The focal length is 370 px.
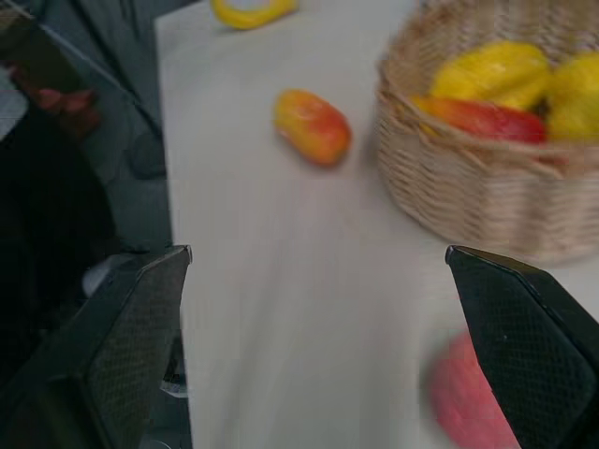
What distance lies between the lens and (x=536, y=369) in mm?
65

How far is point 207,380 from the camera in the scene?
10.19 inches

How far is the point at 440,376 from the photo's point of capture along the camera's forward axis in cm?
19.8

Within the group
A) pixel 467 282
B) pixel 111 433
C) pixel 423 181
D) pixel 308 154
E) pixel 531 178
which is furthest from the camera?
pixel 308 154

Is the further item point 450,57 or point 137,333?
point 450,57

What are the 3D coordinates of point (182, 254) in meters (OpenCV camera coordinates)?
(-0.029, 0.008, 0.097)

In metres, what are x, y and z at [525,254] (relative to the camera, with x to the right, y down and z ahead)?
(0.144, 0.020, 0.229)

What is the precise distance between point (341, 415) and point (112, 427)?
7.56 inches

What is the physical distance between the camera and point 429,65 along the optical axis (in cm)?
29.4

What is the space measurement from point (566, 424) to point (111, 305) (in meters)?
0.079

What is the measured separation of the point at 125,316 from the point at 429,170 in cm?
21.1

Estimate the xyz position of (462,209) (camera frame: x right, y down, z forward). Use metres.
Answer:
(0.105, -0.009, 0.231)

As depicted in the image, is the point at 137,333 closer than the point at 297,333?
Yes

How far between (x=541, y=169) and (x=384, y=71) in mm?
122

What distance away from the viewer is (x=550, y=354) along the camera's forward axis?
0.062 meters

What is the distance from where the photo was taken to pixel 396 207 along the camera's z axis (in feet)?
1.009

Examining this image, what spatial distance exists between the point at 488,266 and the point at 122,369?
7.6cm

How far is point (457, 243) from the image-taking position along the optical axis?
0.259 m

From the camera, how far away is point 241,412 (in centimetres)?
24.1

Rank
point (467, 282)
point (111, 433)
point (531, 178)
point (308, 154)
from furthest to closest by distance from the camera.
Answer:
point (308, 154) > point (531, 178) > point (467, 282) > point (111, 433)

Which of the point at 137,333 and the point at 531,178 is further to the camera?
the point at 531,178

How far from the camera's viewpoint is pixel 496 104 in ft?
0.948

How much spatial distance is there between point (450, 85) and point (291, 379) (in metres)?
0.250
